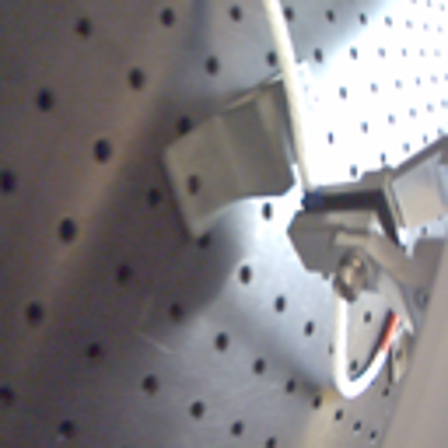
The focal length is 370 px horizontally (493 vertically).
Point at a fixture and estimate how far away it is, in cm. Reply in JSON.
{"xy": [229, 148], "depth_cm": 14.9}
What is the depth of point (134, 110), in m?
0.131
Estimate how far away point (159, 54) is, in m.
0.135
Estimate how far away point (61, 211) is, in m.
0.117
